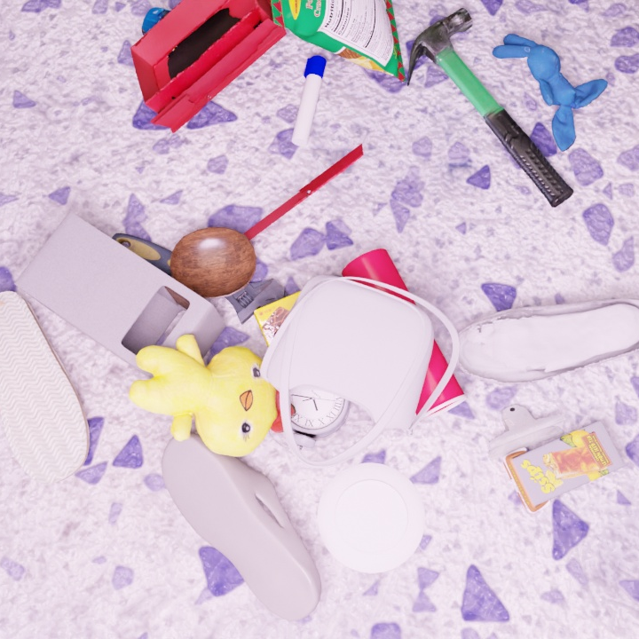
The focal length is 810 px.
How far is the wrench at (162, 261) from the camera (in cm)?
110.8
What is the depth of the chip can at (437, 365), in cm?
104.6
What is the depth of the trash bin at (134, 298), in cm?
105.5
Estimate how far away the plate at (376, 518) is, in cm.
101.8
